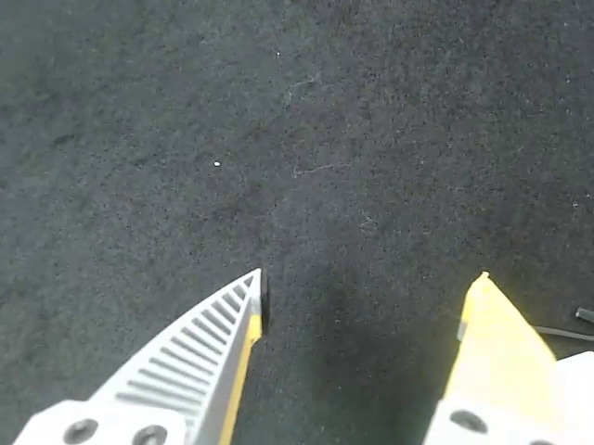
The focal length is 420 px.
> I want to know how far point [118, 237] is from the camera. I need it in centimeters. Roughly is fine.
16 cm
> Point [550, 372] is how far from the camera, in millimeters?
85 mm
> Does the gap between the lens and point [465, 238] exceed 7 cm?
yes
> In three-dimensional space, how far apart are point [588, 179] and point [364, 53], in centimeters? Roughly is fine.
11 cm
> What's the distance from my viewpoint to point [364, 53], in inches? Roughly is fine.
7 in
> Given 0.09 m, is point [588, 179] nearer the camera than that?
no
